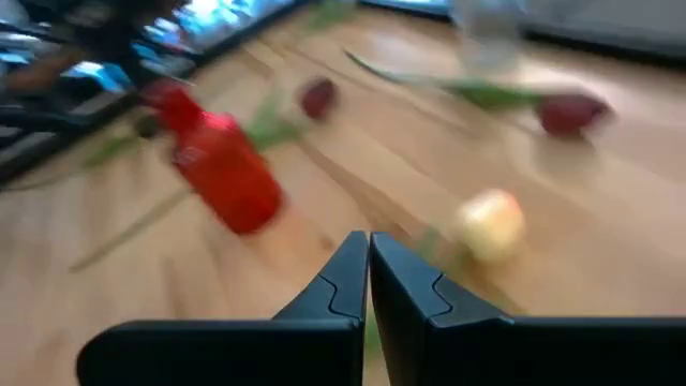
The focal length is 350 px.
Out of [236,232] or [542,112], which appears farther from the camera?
[236,232]

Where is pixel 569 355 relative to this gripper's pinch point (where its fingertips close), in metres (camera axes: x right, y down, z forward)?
(0.013, -0.001, -0.073)

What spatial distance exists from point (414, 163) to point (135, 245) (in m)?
0.24

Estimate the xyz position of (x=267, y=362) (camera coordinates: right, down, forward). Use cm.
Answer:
(-0.7, 1.8, 3.5)

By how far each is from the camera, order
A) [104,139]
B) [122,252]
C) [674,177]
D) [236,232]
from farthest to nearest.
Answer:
[104,139] > [122,252] > [236,232] > [674,177]

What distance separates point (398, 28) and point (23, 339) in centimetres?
44.8

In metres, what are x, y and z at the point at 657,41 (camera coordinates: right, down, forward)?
(0.227, -0.106, 0.247)

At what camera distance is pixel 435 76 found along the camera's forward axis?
0.31 metres

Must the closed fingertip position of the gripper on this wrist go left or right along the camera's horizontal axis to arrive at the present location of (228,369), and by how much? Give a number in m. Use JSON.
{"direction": "left", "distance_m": 0.022}

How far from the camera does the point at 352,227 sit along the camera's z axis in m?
0.23

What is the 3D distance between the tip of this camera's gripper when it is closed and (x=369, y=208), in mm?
132

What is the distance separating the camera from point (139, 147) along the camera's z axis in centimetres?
41.2

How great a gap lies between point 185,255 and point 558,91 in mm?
305

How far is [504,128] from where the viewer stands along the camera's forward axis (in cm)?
24.6

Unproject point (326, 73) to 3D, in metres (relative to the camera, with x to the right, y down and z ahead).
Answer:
(-0.016, -0.125, 0.376)

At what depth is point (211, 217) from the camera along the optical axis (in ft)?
0.94

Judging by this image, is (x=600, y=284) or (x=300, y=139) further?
(x=300, y=139)

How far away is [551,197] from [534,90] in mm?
101

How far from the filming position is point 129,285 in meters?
0.27

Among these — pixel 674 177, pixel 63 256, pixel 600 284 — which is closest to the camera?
pixel 600 284

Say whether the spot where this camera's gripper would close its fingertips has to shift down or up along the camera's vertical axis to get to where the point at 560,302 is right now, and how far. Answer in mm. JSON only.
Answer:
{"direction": "down", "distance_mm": 36}

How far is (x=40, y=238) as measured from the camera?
354 mm

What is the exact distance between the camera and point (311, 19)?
48.8 centimetres

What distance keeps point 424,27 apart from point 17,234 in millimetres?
497

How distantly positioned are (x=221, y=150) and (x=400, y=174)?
12.8 centimetres

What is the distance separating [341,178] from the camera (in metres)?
0.27

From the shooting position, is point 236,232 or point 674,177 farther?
point 236,232
